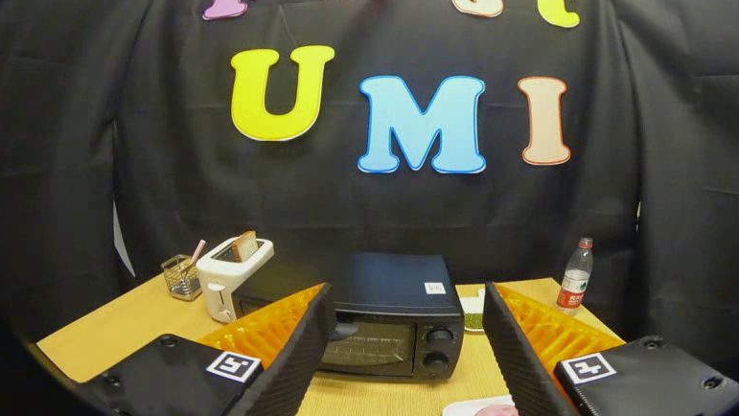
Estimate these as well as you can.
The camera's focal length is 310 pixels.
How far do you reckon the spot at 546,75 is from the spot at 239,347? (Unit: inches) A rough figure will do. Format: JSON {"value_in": 40}
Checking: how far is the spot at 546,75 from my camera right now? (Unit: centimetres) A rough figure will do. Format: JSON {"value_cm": 74}
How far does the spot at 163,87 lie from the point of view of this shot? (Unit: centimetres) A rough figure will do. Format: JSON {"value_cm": 77}
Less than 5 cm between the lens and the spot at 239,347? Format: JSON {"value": false}
